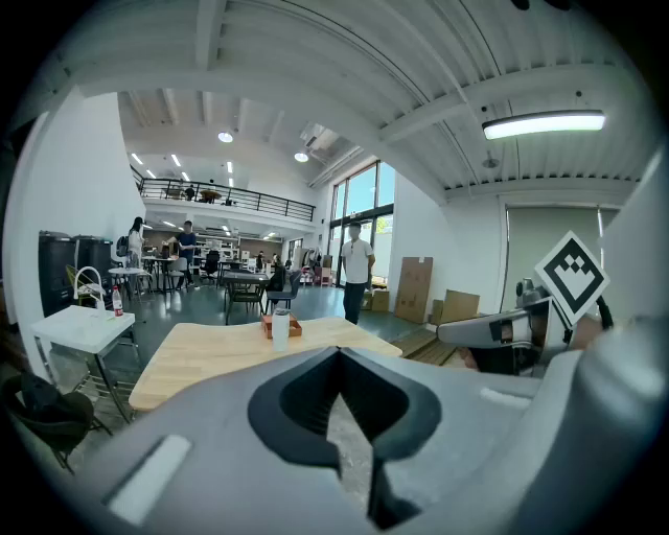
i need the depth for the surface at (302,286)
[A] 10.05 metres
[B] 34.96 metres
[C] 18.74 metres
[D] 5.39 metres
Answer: [D]
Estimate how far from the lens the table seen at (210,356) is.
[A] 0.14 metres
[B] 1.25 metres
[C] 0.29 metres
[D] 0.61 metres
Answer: [D]
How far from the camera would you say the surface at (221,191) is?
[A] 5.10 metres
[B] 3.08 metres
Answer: [A]
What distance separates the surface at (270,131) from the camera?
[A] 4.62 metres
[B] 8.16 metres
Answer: [A]
